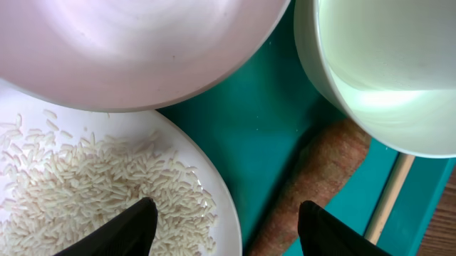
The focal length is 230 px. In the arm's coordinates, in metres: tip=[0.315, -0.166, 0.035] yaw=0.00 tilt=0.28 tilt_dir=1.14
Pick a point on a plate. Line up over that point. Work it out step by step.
Plate: at (132, 125)
Where the gripper would land: (220, 181)
Gap right in the image ≈ -0.044 m
Gap up in the image ≈ 0.030 m
Image right, in the arm's axes = (cos(yaw), sin(yaw)) = (cos(0.00), sin(0.00)) = (1.000, 0.000)
Image up, in the arm's axes = (-sin(yaw), cos(yaw)) = (0.000, 1.000)
Move = gap right × image right + gap up × image up = -0.044 × (1.000, 0.000) + 0.030 × (0.000, 1.000) = (-0.044, 0.030) m
New position = tip + move = (0.315, -0.166) + (-0.044, 0.030) = (0.271, -0.136) m
Length of the move = √((-0.044)² + 0.030²) = 0.053 m
Lined up to begin with (within 0.02 m)? 0.053 ≥ 0.02, so no
